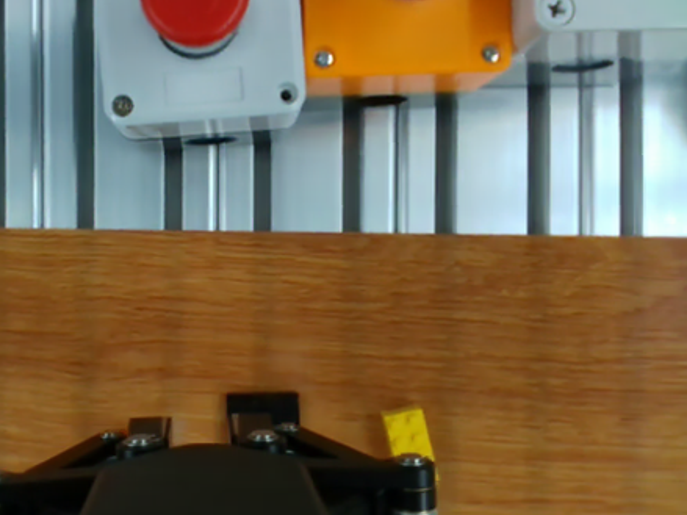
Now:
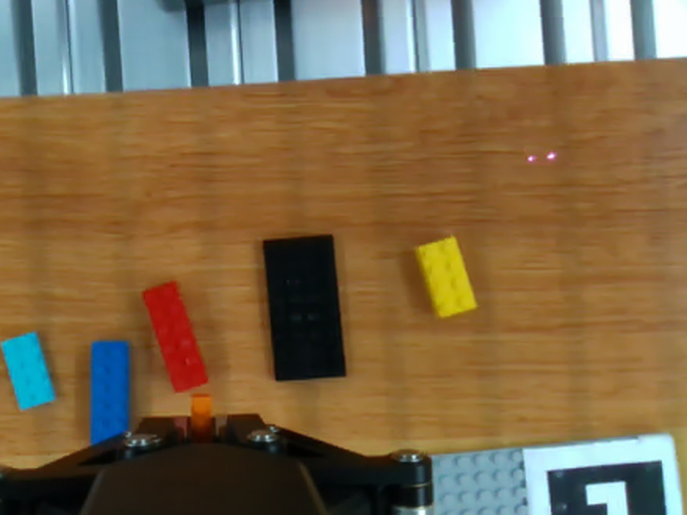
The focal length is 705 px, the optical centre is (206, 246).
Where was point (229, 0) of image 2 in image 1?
[209, 147]
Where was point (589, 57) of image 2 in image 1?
[573, 230]
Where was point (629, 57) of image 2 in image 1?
[615, 233]
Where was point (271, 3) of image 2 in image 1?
[251, 153]
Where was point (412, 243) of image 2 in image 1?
[378, 406]
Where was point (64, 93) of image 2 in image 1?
[34, 227]
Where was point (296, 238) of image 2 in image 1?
[260, 393]
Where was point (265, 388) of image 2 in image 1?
out of view
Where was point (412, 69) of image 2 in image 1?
[390, 230]
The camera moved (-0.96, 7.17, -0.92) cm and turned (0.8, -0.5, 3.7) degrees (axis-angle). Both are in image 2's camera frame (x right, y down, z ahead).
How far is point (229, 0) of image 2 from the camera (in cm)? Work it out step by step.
Same point in image 1: (209, 147)
Lens distortion: small
Without the rotation = (209, 147) rotated by (-0.8, 0.5, -3.7) degrees = (209, 157)
Parallax in y = 157 − 0 = 157 px
Pixels from centre = 157 − 246 = -89 px
Depth = (focal length × move down − pixels from centre × move ahead) ÷ parallax = (705 × 7.17 − (-89) × (-0.92)) ÷ 157 = (5054.85 − 81.88) ÷ 157 = 4972.97 ÷ 157 = 31.7 cm
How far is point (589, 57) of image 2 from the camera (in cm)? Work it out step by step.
Same point in image 1: (573, 230)
Lens distortion: small
Without the rotation = (573, 230) rotated by (-0.8, 0.5, -3.7) degrees = (579, 216)
Parallax in y = 216 − 57 = 159 px
Pixels from centre = 216 − 246 = -30 px
Depth = (focal length × move down − pixels from centre × move ahead) ÷ parallax = (705 × 7.17 − (-30) × (-0.92)) ÷ 159 = (5054.85 − 27.6) ÷ 159 = 5027.25 ÷ 159 = 31.6 cm
